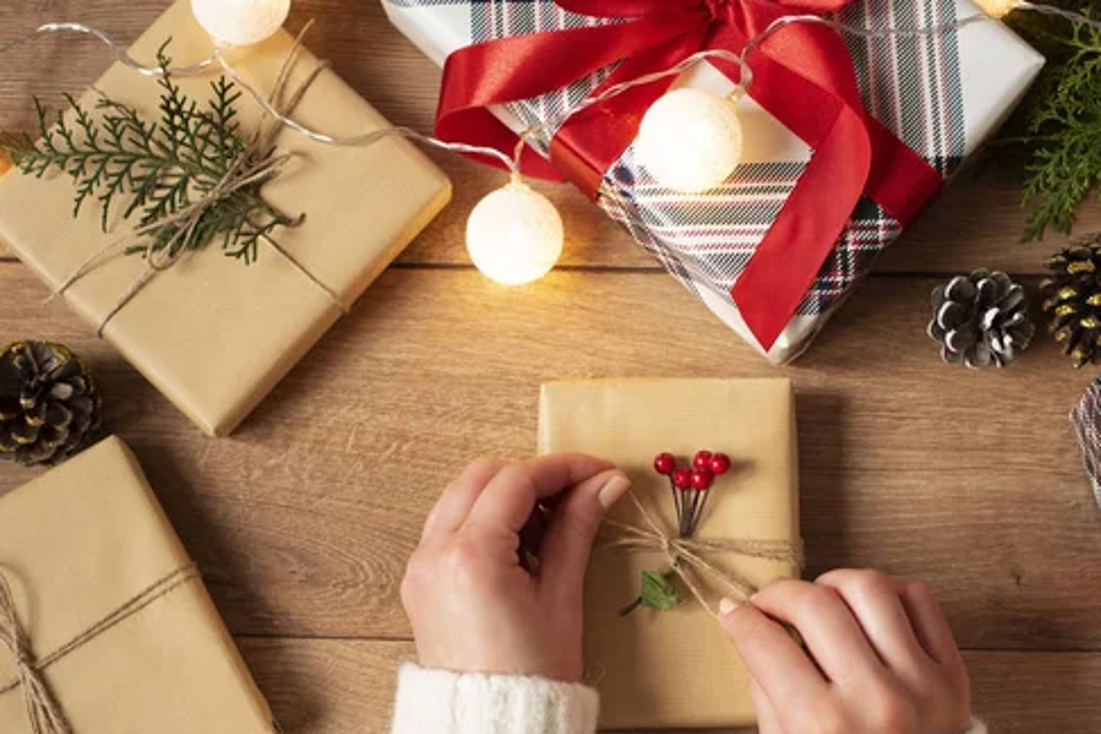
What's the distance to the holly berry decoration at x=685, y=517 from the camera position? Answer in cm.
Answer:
84.5cm
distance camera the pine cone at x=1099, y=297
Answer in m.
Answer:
0.841m
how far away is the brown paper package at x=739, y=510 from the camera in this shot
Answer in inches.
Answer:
33.3in
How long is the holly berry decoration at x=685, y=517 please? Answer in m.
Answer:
0.078m
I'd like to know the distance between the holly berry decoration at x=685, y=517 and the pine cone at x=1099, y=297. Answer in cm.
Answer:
21.9cm
